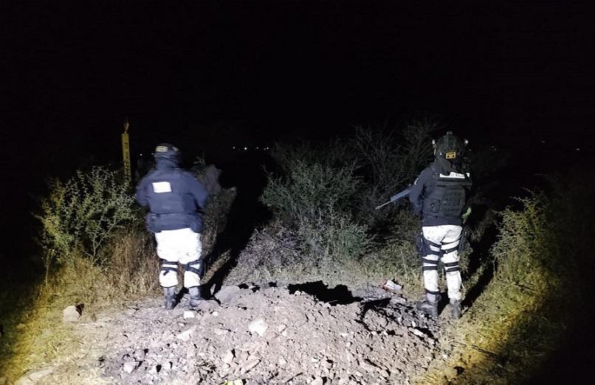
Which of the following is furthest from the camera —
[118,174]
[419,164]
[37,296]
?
[419,164]

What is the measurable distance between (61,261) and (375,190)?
5631 millimetres

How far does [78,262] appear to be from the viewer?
5469 mm

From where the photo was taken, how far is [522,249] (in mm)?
4840

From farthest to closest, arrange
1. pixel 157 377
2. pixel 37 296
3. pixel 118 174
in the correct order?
pixel 118 174 → pixel 37 296 → pixel 157 377

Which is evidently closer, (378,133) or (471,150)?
(378,133)

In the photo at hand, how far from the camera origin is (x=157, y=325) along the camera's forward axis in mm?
4484

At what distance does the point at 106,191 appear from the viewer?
6730 mm

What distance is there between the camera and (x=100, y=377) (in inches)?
145

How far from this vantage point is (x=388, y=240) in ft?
23.6

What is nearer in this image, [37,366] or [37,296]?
[37,366]

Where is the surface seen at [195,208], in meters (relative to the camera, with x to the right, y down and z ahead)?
(-1.20, 0.19, 4.89)

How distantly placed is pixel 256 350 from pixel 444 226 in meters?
2.39

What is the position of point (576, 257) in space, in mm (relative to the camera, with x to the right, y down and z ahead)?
(2601, 602, 3906)

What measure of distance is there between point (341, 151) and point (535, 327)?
6.30 metres

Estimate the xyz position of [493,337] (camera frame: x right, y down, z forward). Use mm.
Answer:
(1966, 1452, 4195)

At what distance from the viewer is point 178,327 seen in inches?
172

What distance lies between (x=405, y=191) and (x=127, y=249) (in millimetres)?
3788

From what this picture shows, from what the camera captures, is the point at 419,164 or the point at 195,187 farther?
the point at 419,164

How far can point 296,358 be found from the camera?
12.3 ft

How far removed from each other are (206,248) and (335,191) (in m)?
2.45

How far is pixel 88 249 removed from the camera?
19.2 feet

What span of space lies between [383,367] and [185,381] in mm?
1716
